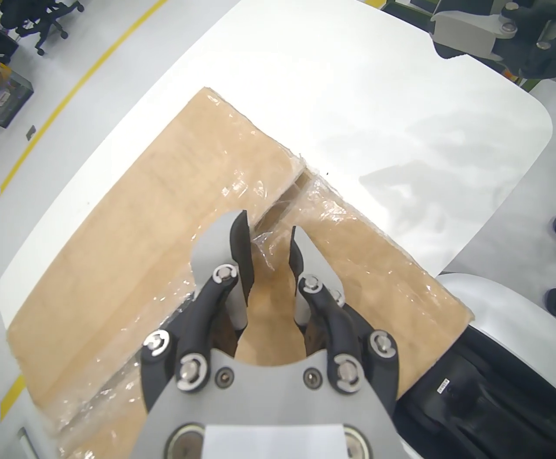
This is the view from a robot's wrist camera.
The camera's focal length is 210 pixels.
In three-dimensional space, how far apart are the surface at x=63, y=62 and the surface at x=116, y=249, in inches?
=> 106.4 in.
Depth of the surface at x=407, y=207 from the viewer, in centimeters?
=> 27.2 cm.
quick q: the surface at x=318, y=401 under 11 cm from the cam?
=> Yep.
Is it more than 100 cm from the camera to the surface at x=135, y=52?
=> Yep.
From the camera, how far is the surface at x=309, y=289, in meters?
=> 0.088 m.
